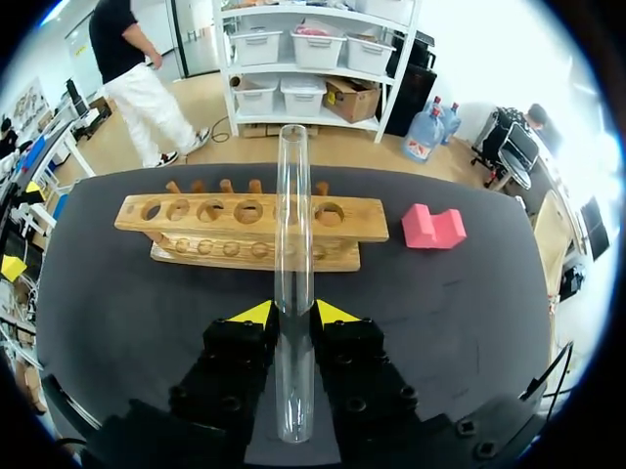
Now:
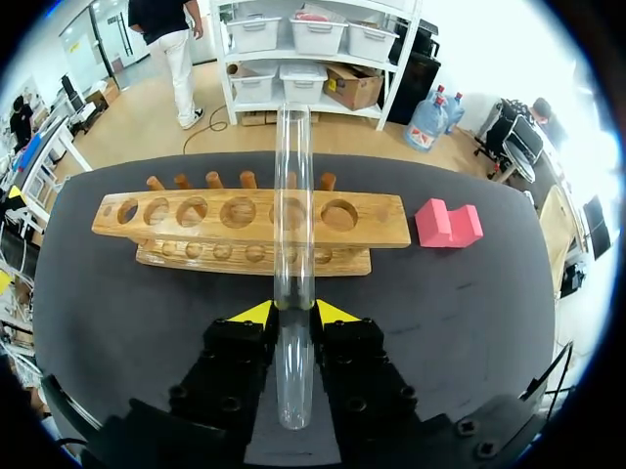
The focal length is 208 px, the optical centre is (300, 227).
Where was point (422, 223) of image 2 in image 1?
[407, 226]
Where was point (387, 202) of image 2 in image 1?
[369, 204]
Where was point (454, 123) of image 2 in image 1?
[450, 133]
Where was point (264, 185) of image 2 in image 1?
[269, 191]
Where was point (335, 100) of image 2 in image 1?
[335, 113]
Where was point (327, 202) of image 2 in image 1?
[319, 204]
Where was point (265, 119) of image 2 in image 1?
[266, 131]
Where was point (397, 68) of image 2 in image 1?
[394, 81]
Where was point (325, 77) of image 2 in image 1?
[324, 91]
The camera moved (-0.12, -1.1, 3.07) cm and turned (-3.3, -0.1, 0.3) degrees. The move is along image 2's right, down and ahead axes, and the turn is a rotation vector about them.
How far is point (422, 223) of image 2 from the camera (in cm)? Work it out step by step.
Match in image 1: (407, 226)
Lens distortion: too large to triangulate
Estimated depth ≈ 20.4 cm
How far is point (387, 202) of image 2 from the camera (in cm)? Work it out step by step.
Match in image 1: (369, 204)
Lens distortion: too large to triangulate
Estimated depth ≈ 12.4 cm
